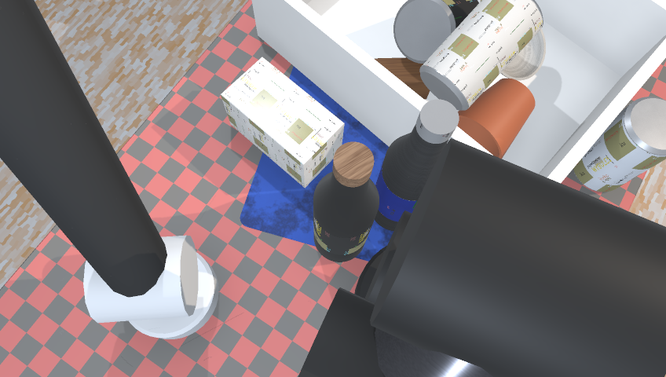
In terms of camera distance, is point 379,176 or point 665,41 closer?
point 379,176

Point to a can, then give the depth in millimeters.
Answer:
(481, 49), 510 millimeters

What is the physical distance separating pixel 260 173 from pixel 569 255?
0.443 m

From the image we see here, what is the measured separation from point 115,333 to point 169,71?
113.1 centimetres

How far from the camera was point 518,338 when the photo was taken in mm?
225

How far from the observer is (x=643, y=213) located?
4.712ft

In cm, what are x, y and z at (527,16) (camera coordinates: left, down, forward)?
(-19.3, -17.0, 51.2)

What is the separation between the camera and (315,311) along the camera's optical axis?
570 mm

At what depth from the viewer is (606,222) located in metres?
0.236

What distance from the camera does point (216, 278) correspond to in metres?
0.569

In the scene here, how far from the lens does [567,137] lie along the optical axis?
25.47 inches

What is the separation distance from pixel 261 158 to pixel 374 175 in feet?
0.455

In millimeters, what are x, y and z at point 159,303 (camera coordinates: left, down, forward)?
(148, 98, 440)

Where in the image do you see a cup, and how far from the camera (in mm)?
(498,115), 571 mm

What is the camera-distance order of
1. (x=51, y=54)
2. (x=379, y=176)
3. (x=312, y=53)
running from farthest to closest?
(x=312, y=53)
(x=379, y=176)
(x=51, y=54)

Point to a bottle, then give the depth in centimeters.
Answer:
(345, 204), 42.7 centimeters

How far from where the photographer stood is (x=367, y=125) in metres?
0.637

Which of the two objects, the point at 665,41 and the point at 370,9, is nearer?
the point at 665,41

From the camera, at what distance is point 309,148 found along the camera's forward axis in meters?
0.551

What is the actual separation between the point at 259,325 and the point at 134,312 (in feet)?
0.511
